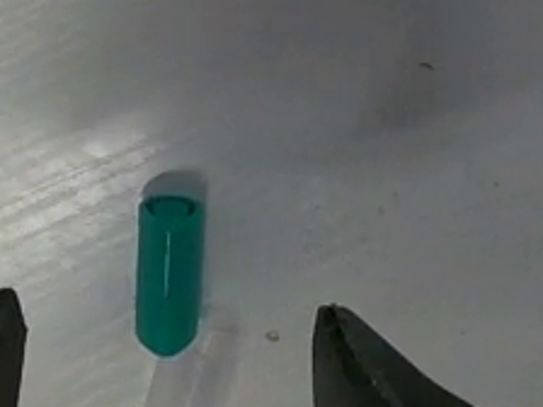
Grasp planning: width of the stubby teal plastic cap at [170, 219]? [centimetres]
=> around 1.3 centimetres
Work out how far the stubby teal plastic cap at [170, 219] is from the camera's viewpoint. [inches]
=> around 7.1 inches
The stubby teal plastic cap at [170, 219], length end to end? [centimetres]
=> around 3.2 centimetres
